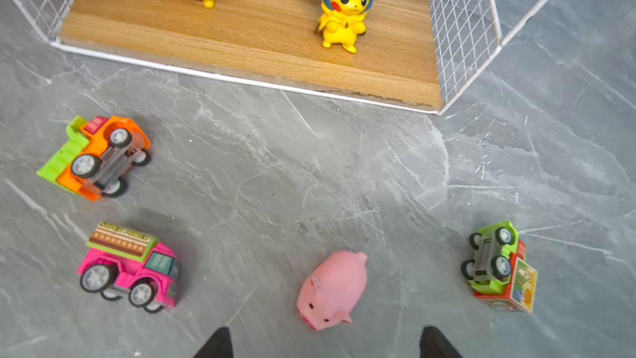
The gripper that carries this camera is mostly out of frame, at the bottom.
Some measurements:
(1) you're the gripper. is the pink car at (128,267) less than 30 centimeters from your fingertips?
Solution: yes
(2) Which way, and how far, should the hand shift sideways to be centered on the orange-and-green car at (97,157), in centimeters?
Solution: That's 12.5 centimeters left.
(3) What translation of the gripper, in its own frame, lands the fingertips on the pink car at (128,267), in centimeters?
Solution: The fingertips will meet the pink car at (128,267) after a gripper-frame move of 10.0 centimeters left, 2.3 centimeters down and 5.6 centimeters forward.
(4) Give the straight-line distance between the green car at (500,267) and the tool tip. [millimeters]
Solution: The fingertips are 150 millimeters from the green car at (500,267).
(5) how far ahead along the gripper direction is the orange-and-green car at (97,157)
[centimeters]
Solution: That'd be 9.1 centimeters.
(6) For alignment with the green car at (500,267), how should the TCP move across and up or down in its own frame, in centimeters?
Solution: The in-plane displacement from the gripper axis to the green car at (500,267) amounts to 11.5 centimeters right and 5.0 centimeters down.
